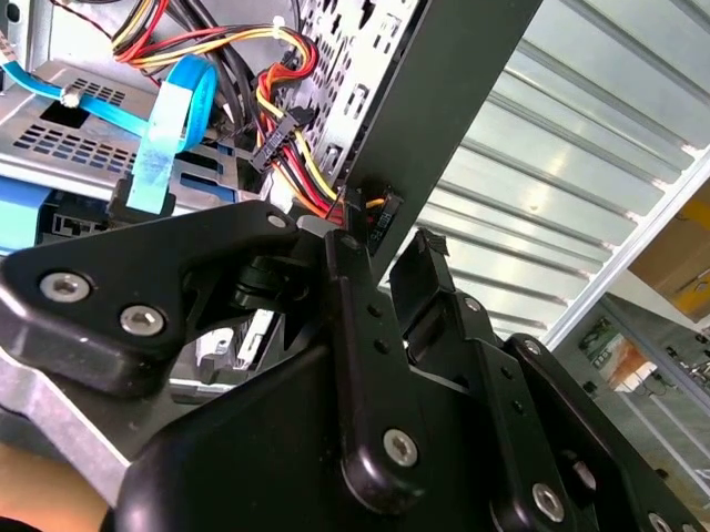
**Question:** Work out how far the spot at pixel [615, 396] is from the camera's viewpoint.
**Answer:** 2282 mm

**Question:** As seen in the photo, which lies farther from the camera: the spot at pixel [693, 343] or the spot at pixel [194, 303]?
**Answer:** the spot at pixel [693, 343]

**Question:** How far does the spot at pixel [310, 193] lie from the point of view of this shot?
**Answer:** 156 mm

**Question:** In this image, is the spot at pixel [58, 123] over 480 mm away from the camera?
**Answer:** no

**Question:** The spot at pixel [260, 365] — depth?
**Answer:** 204 mm

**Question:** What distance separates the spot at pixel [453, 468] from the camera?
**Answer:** 74 mm

